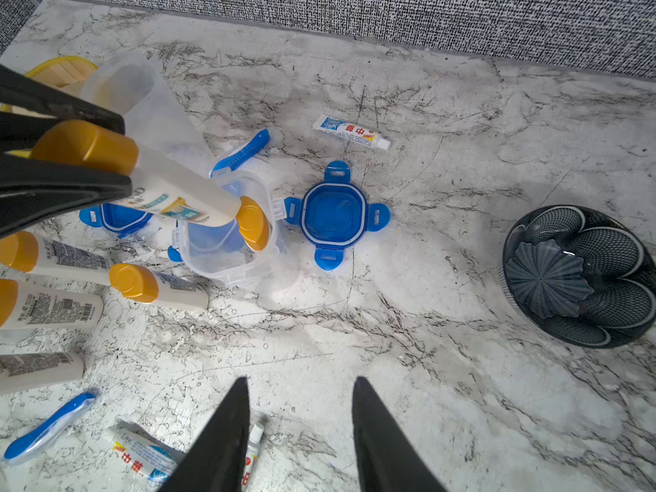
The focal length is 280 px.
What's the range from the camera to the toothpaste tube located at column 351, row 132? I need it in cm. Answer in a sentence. Along the camera's viewing axis, the toothpaste tube located at column 351, row 132 is 37.1 centimetres out.
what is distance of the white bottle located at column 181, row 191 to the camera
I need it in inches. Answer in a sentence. Along the camera's viewing axis, the white bottle located at column 181, row 191 is 5.4 inches out.
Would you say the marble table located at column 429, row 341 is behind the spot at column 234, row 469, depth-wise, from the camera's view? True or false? true
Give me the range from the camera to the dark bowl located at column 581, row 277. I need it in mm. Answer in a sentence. The dark bowl located at column 581, row 277 lies at roughly 299 millimetres from the camera.
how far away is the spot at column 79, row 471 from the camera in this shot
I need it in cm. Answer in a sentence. From the lens, the spot at column 79, row 471 is about 28.2 centimetres away.
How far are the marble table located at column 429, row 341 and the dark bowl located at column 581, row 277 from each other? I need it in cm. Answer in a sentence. Between the marble table located at column 429, row 341 and the dark bowl located at column 581, row 277, the distance is 15.6 centimetres.
